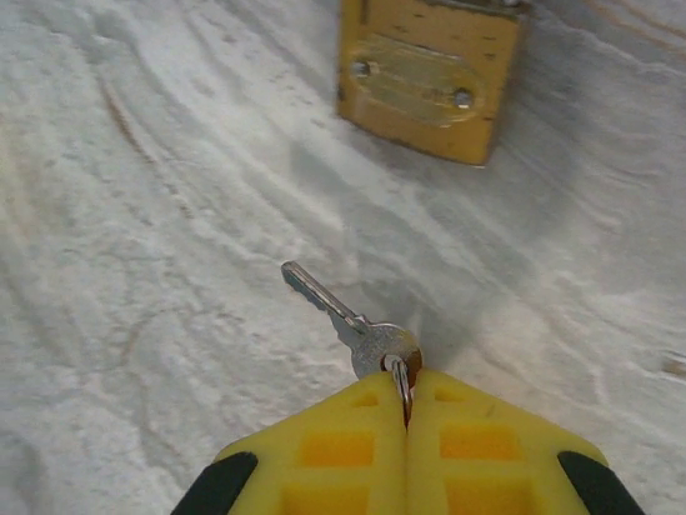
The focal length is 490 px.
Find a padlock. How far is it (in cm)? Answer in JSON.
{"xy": [429, 40], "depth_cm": 7.3}
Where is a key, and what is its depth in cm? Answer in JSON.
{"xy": [381, 343], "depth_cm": 9.8}
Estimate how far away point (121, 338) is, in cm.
11.9
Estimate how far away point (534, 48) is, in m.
0.087
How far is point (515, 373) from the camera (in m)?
0.093
